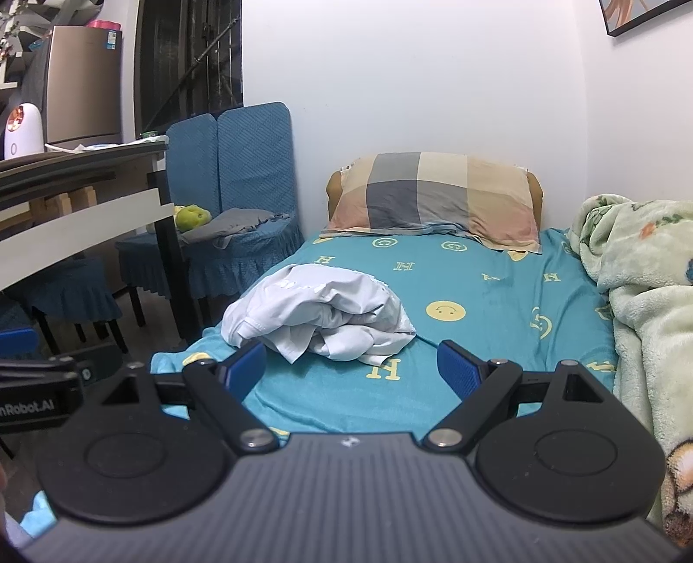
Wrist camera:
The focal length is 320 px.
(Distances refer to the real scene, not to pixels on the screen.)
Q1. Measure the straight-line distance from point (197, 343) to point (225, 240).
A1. Around 640 mm

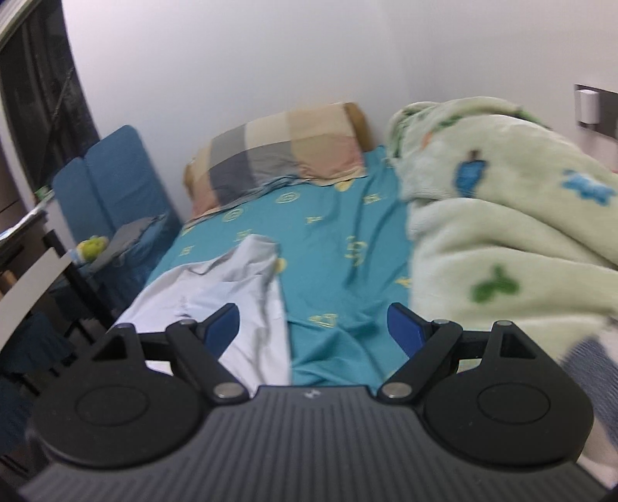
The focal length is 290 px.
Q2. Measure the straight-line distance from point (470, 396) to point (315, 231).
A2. Around 654 mm

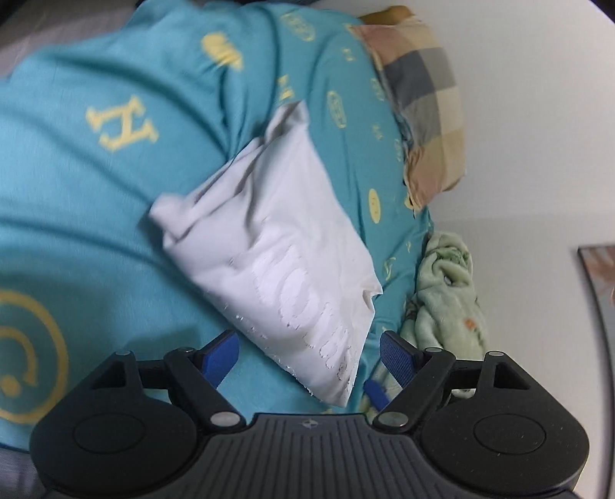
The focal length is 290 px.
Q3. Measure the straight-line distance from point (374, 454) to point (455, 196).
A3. Around 1543 mm

